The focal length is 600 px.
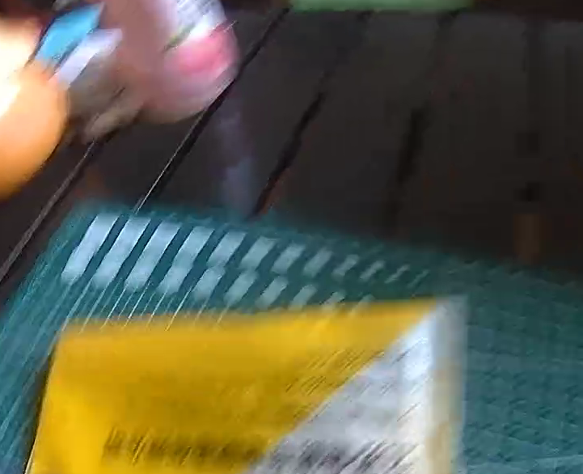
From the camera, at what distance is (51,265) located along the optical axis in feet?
0.896

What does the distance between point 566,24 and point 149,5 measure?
0.265 meters

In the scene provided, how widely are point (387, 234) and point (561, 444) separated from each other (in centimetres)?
11.3

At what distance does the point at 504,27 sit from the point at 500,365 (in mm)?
263

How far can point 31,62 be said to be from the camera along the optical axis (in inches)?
12.29

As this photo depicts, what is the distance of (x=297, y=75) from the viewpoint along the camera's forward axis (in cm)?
35.7

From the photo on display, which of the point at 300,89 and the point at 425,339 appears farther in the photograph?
the point at 300,89

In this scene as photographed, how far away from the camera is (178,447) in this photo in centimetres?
18.2

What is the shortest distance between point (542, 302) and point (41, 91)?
276 millimetres

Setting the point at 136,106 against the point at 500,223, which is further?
the point at 136,106

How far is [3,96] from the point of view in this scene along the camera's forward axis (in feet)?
0.961

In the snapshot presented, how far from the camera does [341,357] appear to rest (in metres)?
0.177

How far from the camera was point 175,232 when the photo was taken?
0.889 feet

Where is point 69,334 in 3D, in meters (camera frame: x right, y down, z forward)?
(-0.084, 0.035, 0.215)

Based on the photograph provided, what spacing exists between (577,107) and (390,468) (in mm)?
229

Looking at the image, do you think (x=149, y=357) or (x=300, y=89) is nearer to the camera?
(x=149, y=357)

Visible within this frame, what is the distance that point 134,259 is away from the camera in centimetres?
26.4

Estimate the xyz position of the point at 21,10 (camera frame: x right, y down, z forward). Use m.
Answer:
(-0.993, -0.937, 2.065)

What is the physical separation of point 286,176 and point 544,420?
16.4cm

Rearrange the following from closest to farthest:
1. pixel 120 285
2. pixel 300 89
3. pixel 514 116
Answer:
pixel 120 285
pixel 514 116
pixel 300 89

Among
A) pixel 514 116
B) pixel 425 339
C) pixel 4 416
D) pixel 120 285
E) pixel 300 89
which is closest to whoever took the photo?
pixel 425 339

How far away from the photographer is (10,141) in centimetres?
30.1

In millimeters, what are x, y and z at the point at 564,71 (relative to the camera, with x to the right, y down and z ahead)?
(160, -104, 321)
